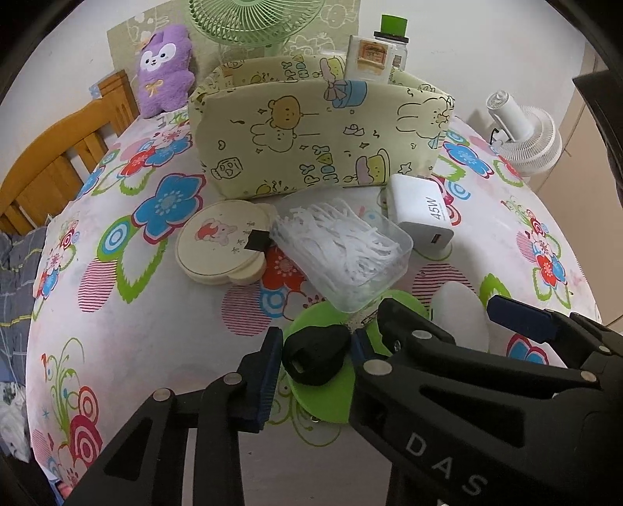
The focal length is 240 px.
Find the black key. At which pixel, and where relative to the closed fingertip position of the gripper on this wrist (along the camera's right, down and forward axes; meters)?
(314, 359), offset (0.000, 0.008, -0.018)

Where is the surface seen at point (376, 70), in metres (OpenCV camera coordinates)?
(0.061, -0.198, 0.166)

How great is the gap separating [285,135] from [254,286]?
103mm

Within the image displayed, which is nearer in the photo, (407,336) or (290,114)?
(407,336)

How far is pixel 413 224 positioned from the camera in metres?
0.150

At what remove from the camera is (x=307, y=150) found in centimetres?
15.5

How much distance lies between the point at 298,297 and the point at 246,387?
0.267 feet

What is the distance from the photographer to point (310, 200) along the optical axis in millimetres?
182

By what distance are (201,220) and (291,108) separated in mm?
107

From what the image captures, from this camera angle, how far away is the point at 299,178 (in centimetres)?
17.7

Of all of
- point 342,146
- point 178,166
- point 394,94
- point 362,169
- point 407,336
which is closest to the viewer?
point 407,336

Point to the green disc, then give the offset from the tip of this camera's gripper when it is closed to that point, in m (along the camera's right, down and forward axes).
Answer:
(331,393), offset (0.009, 0.028, -0.018)

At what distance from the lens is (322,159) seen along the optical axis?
0.537 ft

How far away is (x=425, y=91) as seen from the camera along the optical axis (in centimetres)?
12.2

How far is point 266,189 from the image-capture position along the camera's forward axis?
0.180 metres

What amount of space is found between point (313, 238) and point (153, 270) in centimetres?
12.6

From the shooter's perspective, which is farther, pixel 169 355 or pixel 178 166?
pixel 178 166

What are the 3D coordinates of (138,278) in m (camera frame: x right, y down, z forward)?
(-0.140, 0.005, 0.152)

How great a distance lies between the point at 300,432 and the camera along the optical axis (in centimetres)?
10.8
